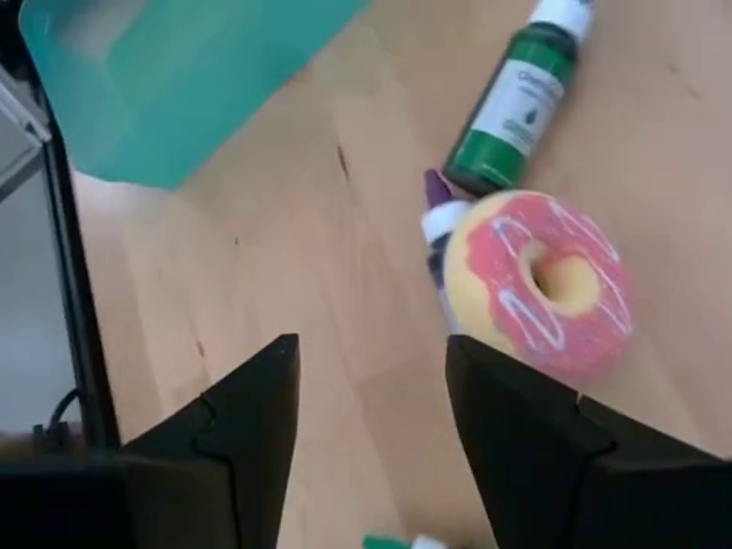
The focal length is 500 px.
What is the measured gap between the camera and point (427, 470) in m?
0.253

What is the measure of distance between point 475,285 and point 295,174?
0.543 feet

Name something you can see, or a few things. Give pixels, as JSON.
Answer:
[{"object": "donut", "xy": [537, 285]}]

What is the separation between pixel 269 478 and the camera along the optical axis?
0.075 meters

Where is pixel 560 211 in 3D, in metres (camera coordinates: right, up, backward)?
(0.082, 0.027, -0.215)

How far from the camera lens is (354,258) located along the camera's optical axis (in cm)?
28.9

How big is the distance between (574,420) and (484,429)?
22 mm

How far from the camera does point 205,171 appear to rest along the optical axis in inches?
13.68

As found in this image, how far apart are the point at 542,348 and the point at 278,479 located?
132 millimetres

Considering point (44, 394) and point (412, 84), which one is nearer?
point (412, 84)

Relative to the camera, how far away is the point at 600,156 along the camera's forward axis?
0.246 meters

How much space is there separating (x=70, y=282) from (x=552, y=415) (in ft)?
1.340

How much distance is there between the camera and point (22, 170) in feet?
1.432

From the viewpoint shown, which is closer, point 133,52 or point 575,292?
point 575,292

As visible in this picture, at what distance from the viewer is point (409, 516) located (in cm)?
25.3

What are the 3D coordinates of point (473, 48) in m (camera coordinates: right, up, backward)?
(0.060, 0.127, -0.281)

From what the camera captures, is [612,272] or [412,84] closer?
[612,272]

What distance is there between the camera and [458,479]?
9.73 inches
